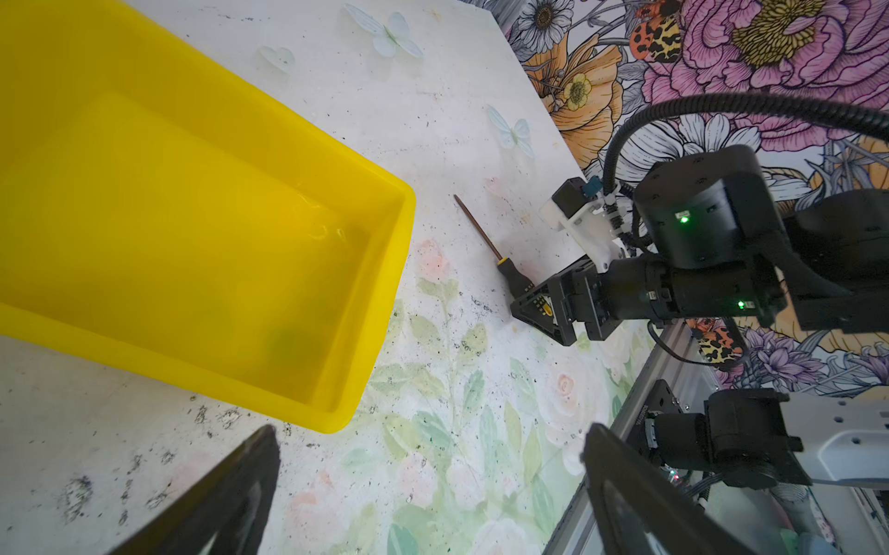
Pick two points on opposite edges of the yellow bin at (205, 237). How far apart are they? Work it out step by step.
Physical size ≈ 18.5 cm
Edge pixels: (130, 370), (223, 68)
Apparent size = √((223 − 130)² + (370 − 68)²) = 316 px
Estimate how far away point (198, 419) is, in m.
0.20
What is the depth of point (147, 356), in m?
0.14
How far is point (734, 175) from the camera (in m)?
0.19
